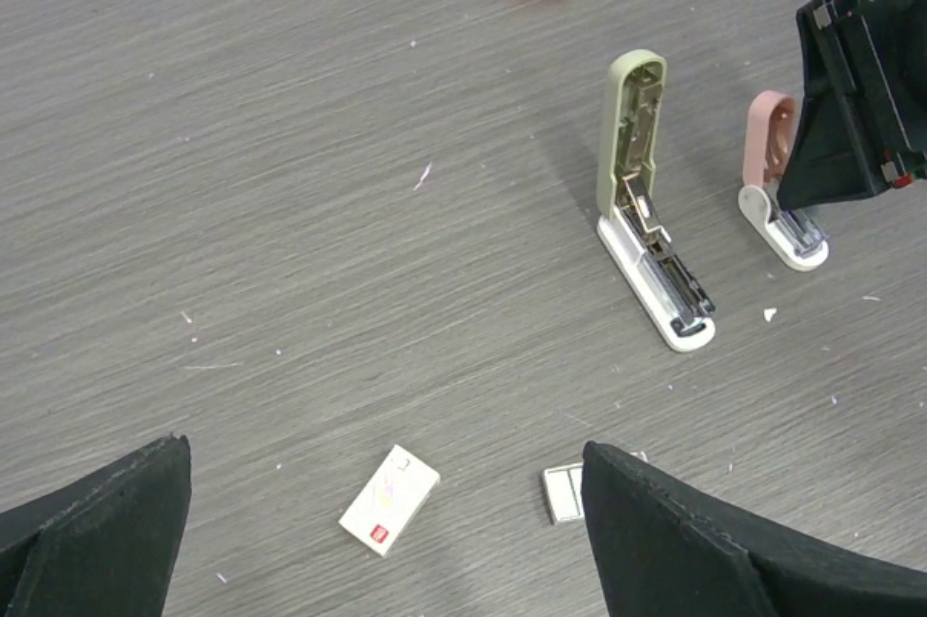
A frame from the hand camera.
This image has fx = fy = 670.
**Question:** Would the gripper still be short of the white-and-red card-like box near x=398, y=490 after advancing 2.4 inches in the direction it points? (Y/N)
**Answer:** Y

